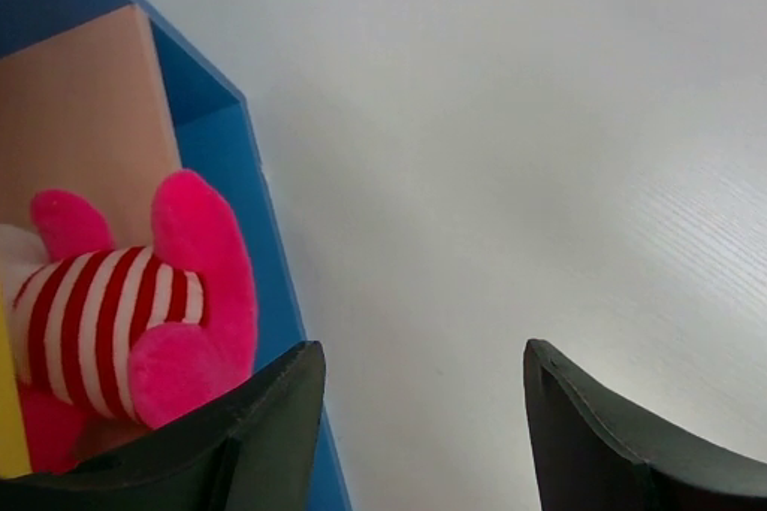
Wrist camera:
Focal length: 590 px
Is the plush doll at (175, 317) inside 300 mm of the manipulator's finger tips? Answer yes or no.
Yes
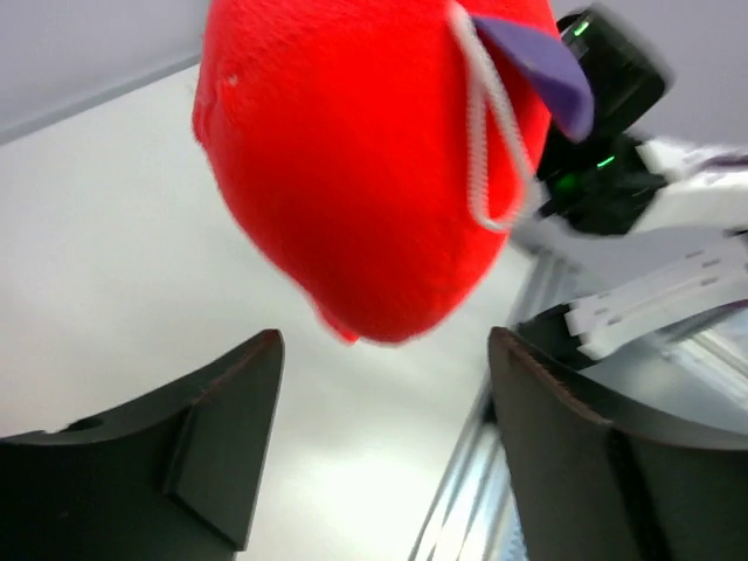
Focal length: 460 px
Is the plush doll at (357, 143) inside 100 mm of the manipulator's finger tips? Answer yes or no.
Yes
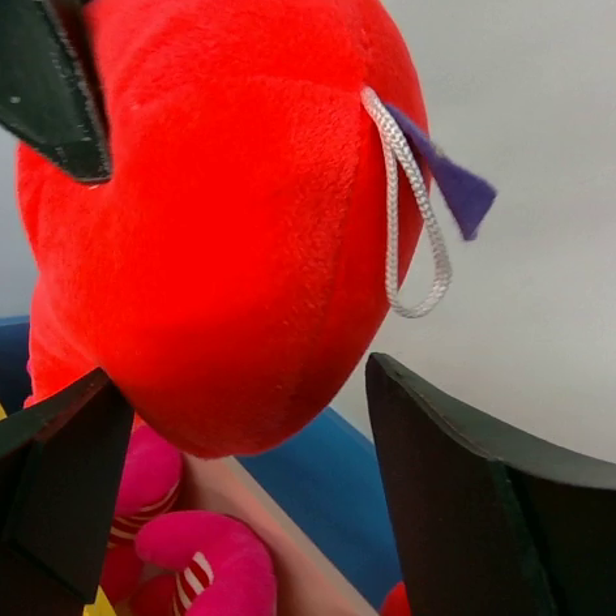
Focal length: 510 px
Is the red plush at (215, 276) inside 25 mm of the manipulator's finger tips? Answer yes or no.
No
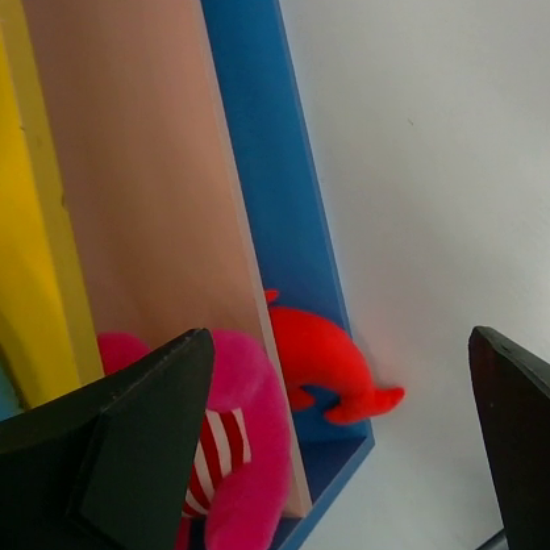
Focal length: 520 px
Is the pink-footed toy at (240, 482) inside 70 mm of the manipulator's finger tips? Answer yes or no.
No
